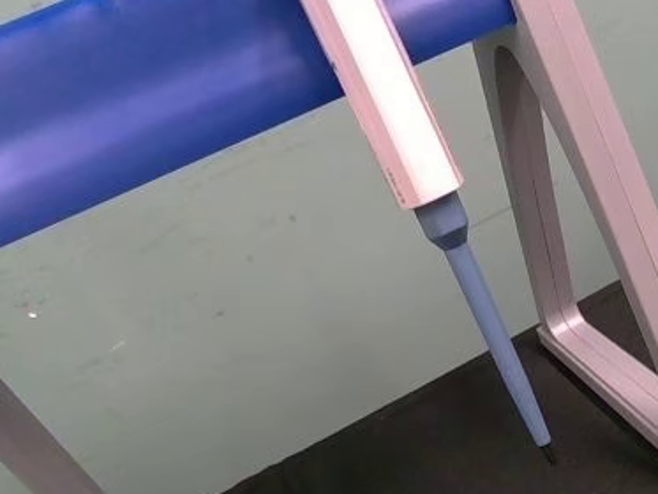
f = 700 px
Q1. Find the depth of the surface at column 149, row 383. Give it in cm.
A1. The camera is 68.1 cm from the surface at column 149, row 383.

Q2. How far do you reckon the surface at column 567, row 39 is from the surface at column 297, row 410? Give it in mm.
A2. roughly 533 mm

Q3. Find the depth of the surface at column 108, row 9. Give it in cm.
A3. Depth: 25.9 cm.

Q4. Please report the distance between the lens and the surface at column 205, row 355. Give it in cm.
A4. 68.3 cm from the camera.

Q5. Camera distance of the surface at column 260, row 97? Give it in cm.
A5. Estimated at 26.3 cm.

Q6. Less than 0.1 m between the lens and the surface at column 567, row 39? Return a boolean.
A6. False

